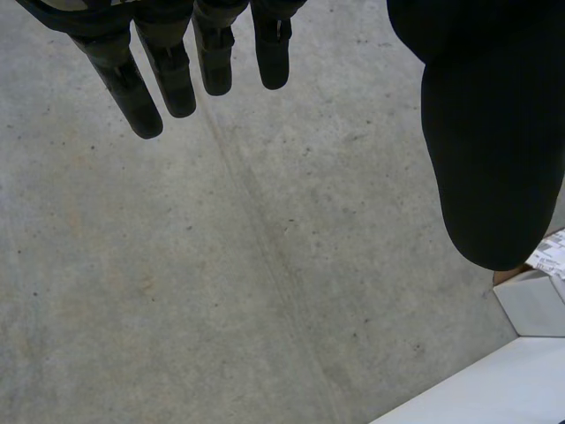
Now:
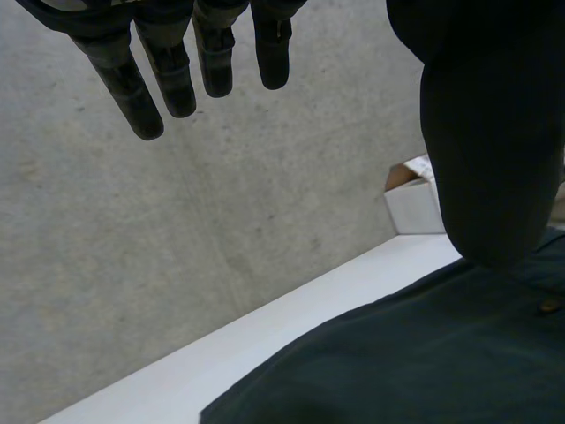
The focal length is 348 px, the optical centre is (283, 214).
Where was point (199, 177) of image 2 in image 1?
[292, 283]
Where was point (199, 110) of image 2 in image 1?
[289, 219]
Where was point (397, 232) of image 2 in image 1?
[517, 334]
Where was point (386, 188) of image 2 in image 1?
[494, 282]
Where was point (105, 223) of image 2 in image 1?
[206, 333]
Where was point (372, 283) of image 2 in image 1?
[497, 405]
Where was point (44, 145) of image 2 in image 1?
[159, 262]
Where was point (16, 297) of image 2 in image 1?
[128, 407]
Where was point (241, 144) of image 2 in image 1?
[331, 247]
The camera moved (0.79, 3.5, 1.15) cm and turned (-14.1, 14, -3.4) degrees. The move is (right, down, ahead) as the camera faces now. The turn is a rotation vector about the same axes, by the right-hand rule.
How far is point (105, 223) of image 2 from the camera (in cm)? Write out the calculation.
Same point in image 1: (206, 333)
Lens distortion: small
Corrected for the turn = (206, 333) rotated by (14.1, -14, 3.4) degrees = (111, 242)
Disparity in y = 242 - 223 = 19 px
Pixels from centre = 242 - 214 = 28 px
Depth = (focal length * move down - pixels from centre * move ahead) / disparity = (348 * 3.5 - 28 * 1.15) / 19 = (1218 - 32.2) / 19 = 1185.8 / 19 = 62.4 cm
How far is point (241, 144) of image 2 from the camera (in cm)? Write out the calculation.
Same point in image 1: (331, 247)
Lens distortion: small
Corrected for the turn = (331, 247) rotated by (14.1, -14, 3.4) degrees = (246, 161)
Disparity in y = 161 - 144 = 17 px
Pixels from centre = 161 - 214 = -53 px
Depth = (focal length * move down - pixels from centre * move ahead) / disparity = (348 * 3.5 - (-53) * 1.15) / 17 = (1218 - (-60.95)) / 17 = 1278.95 / 17 = 75.2 cm
